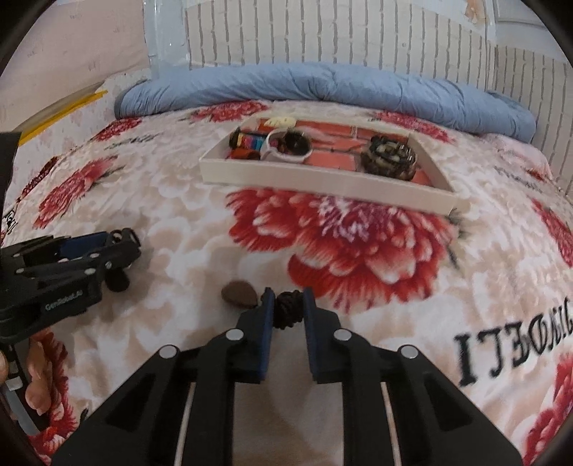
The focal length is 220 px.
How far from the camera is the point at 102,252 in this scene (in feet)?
0.392

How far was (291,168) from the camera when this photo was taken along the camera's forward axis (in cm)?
23.5

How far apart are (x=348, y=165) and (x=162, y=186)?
0.890ft

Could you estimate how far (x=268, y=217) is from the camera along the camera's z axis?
0.225m

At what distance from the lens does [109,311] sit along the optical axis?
138 mm

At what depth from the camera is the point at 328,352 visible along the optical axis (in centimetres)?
7.1

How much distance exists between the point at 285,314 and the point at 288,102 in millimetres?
725

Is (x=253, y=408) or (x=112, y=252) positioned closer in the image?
(x=253, y=408)

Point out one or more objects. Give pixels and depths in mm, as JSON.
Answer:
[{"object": "brown teardrop pendant", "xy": [238, 294], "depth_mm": 156}]

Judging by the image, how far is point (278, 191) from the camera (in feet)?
0.836

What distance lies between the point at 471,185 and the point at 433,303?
11.04 inches

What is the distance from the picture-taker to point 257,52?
2.825 feet

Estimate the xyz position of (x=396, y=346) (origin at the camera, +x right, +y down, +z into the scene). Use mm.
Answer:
(77, 78, 128)

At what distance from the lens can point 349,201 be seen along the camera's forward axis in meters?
0.242

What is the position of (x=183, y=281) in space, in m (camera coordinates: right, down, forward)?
(-0.088, 0.039, 0.169)

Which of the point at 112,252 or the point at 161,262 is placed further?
the point at 161,262

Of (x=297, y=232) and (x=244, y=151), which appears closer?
(x=297, y=232)

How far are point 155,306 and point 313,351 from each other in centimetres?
14.0
